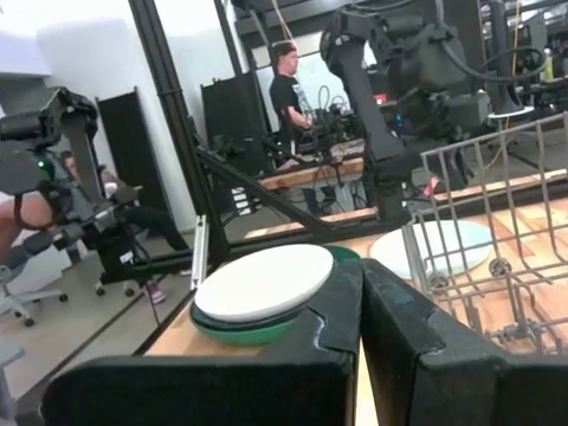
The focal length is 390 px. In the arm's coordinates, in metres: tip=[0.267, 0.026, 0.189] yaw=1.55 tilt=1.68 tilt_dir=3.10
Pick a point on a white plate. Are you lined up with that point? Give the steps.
White plate: pixel (263, 282)
Going straight down, the gripper lands: below the image
Offset right in the image ≈ -0.144 m
Offset up in the image ≈ 0.379 m
Image right, in the arm's axes = (cos(yaw), sin(yaw)) = (cos(1.55), sin(1.55)) = (0.021, 1.000)
Image up, in the arm's axes = (-sin(yaw), cos(yaw)) = (-1.000, 0.021)
Move = offset right × image right + offset up × image up = -0.144 × (0.021, 1.000) + 0.379 × (-1.000, 0.021) = (-0.382, -0.136) m
Goal = tip + move = (0.267, 0.026) + (-0.382, -0.136) = (-0.115, -0.110) m
Length of the move = √((-0.382)² + (-0.136)²) = 0.405 m
Lined up (within 0.02 m)? 0.405 ≥ 0.02, so no
